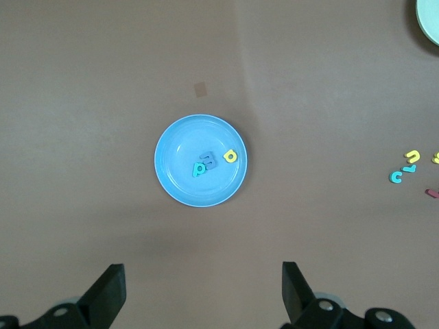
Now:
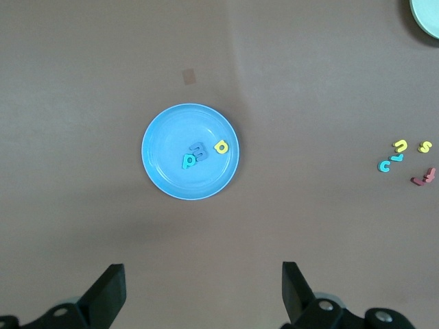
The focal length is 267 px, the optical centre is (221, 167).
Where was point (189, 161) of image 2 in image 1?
[199, 169]
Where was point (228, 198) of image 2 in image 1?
[236, 206]
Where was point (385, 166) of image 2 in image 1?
[396, 177]
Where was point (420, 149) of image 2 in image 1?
[434, 159]
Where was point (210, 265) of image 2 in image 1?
[219, 273]
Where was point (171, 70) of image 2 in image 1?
[184, 84]
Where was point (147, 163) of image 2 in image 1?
[159, 171]
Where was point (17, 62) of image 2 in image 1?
[48, 78]
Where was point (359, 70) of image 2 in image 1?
[367, 82]
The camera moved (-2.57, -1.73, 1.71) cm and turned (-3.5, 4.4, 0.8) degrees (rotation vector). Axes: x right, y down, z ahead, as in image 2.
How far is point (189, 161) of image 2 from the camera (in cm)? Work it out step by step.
Match in image 1: (199, 169)
Lens distortion: small
Without the rotation = (199, 169) rotated by (3.5, -4.4, -0.8) degrees = (178, 153)
Disparity in x = 178 − 189 = -11 px
Pixels from centre = 178 − 221 = -43 px
Depth = (focal length × move right − pixels from centre × move ahead) ÷ disparity = (267 × (-2.57) − (-43) × 1.71) ÷ (-11) = (-686.19 − (-73.53)) ÷ (-11) = -612.66 ÷ (-11) = 55.7 cm
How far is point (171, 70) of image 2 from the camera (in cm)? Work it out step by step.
Match in image 1: (184, 84)
Lens distortion: small
Without the rotation = (184, 84) rotated by (3.5, -4.4, -0.8) degrees = (160, 65)
Disparity in x = 160 − 171 = -11 px
Pixels from centre = 160 − 221 = -61 px
Depth = (focal length × move right − pixels from centre × move ahead) ÷ disparity = (267 × (-2.57) − (-61) × 1.71) ÷ (-11) = (-686.19 − (-104.31)) ÷ (-11) = -581.88 ÷ (-11) = 52.9 cm
